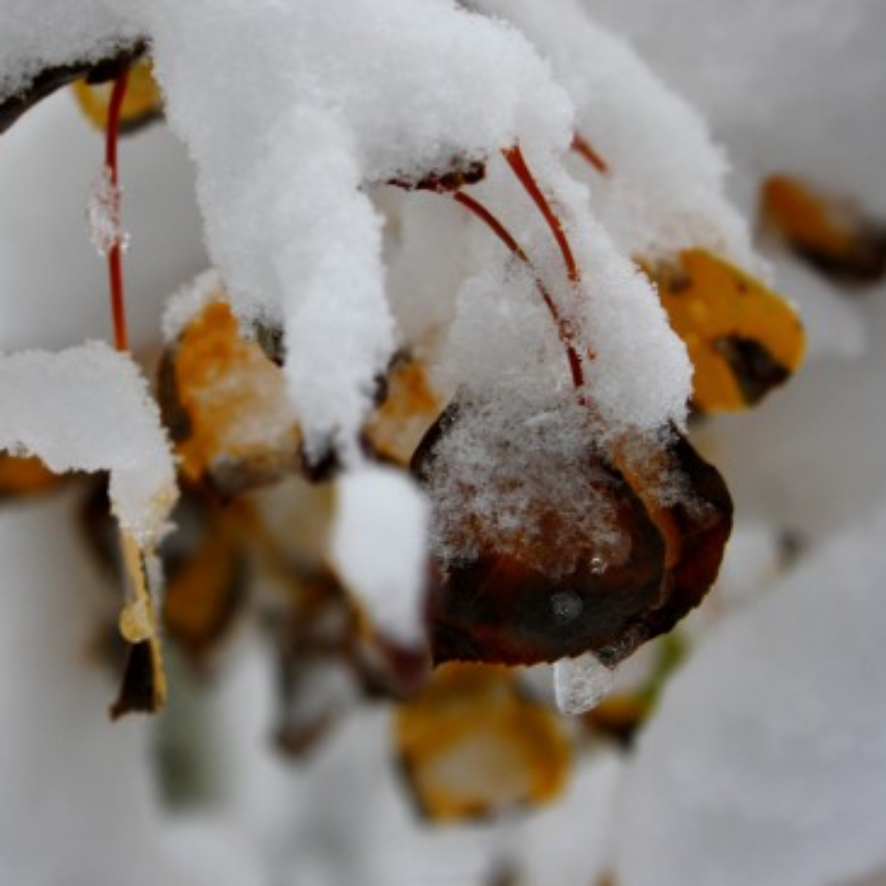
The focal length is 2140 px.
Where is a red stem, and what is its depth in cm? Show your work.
Location: (117, 219)
Opposite edges: (120, 69), (120, 350)
Size in pixels = 350 - 69 = 281 px
True size ≈ 4.6 cm
Depth = focal length * true size / size in pixels = 2140 * 4.6 / 281 = 35.0 cm
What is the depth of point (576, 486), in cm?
30.4
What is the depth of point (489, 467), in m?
0.303
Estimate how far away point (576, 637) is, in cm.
30.6
